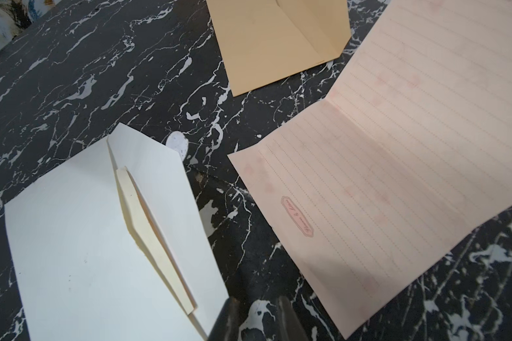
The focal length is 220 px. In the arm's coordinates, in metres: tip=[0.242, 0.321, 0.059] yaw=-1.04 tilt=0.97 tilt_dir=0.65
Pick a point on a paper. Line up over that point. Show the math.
Paper: at (441, 129)
Spot straight below the gripper: (271, 308)
Offset right in the image ≈ 0.118 m
Offset up in the image ≈ 0.098 m
Image right, in the arm's axes = (cos(yaw), sin(yaw)) = (cos(-1.04), sin(-1.04)) = (0.506, -0.862)
Image up, in the arm's axes = (-sin(yaw), cos(yaw)) = (0.862, 0.506)
Move = offset right × image right + offset up × image up = 0.118 × (0.506, -0.862) + 0.098 × (0.862, 0.506) = (0.144, -0.052) m
Target = tip + move = (0.242, 0.321) + (0.144, -0.052) = (0.386, 0.269) m
Distance to move = √(0.144² + (-0.052)²) = 0.153 m
Lined up before the move (within 0.02 m)? 0.153 ≥ 0.02, so no
